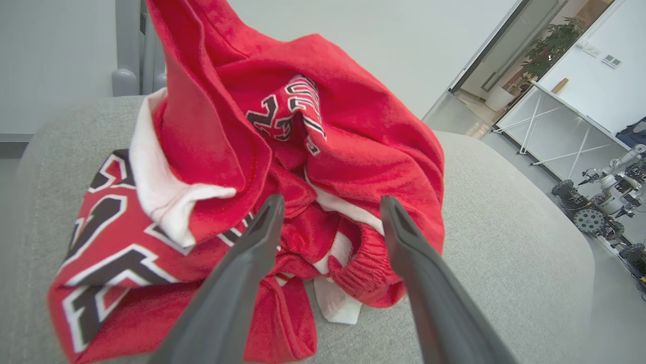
Input: How much extra distance from the camera does the point at (536, 255) have compared with the point at (91, 143)? A rough figure will do.
Output: Approximately 18cm.
Input: How much extra distance from the camera does the point at (323, 27) have compared with the point at (404, 266)? A rough figure will do.
Output: Approximately 48cm.
Input: How much extra distance from the camera does the point at (551, 131) have compared with the point at (103, 62)? A rough figure will do.
Output: Approximately 238cm.
Input: How much extra distance from the camera does the grey seat seen at (504, 238) have compared with the point at (109, 209)? A rough figure will do.
Output: Approximately 26cm.
